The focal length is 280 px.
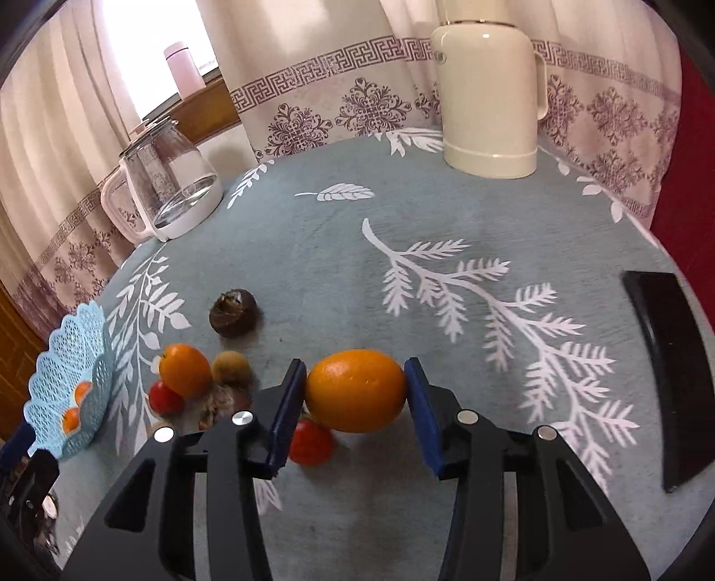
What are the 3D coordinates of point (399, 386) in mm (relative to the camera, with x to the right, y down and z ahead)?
(18, 37, 107)

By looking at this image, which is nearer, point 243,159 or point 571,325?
point 571,325

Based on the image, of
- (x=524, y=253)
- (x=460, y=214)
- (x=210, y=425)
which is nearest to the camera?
(x=210, y=425)

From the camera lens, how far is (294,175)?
0.373 meters

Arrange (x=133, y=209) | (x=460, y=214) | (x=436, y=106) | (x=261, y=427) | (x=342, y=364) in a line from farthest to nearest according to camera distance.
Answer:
1. (x=133, y=209)
2. (x=436, y=106)
3. (x=460, y=214)
4. (x=342, y=364)
5. (x=261, y=427)

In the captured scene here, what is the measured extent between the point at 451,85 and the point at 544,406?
0.982 feet

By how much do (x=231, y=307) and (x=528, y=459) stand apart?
198mm

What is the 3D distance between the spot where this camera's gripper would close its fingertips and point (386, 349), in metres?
0.035

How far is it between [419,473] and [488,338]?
8.4cm

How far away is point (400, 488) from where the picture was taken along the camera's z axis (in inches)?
4.17

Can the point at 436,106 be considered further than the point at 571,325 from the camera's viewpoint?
Yes

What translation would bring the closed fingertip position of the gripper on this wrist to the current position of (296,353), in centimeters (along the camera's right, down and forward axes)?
(-3.9, 0.2, 4.6)

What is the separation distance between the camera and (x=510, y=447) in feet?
0.211

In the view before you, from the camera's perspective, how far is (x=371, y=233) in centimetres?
23.1

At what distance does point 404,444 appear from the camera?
0.121 meters

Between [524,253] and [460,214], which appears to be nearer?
[524,253]

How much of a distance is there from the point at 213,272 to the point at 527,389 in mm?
291

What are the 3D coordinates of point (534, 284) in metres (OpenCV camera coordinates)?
(0.123, -0.007, 0.160)

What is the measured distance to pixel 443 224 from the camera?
0.218 meters

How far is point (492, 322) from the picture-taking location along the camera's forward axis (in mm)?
150

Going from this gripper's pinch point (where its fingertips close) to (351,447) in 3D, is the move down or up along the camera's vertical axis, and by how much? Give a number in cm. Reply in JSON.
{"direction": "down", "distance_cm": 4.2}

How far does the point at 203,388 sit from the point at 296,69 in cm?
52.8

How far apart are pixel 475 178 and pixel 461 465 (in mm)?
284

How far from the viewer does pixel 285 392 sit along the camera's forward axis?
3.66 inches

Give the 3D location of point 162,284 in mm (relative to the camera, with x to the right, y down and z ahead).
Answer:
(-241, -12, 284)

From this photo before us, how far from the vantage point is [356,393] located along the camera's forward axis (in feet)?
0.330

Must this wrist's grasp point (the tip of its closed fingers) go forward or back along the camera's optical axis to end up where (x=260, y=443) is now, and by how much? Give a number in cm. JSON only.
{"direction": "back", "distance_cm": 6.0}
